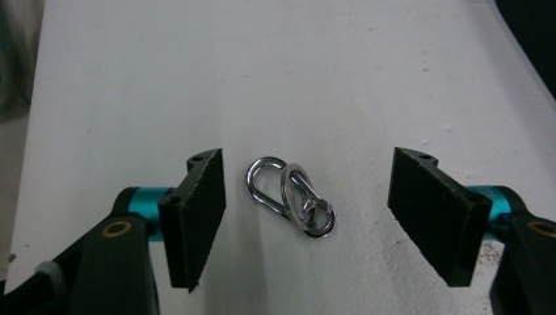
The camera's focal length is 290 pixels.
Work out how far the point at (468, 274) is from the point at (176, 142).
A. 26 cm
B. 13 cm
B
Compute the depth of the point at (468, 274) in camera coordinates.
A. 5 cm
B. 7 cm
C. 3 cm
B
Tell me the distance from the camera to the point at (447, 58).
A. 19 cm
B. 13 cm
A
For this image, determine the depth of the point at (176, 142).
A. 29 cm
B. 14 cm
B
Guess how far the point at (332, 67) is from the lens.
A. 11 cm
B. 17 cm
B
